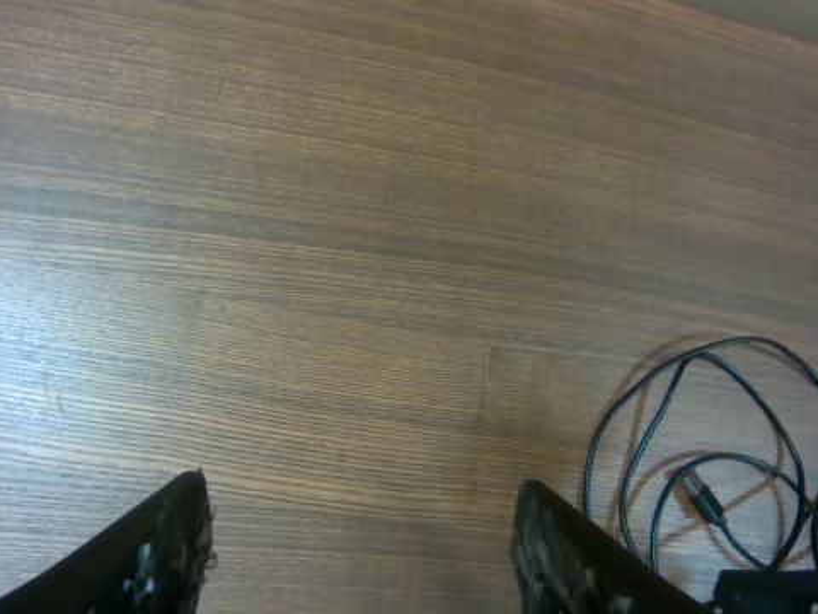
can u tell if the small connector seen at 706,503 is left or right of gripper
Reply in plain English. Going by the photo, right.
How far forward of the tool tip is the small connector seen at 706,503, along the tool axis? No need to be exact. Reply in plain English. 17 cm more.
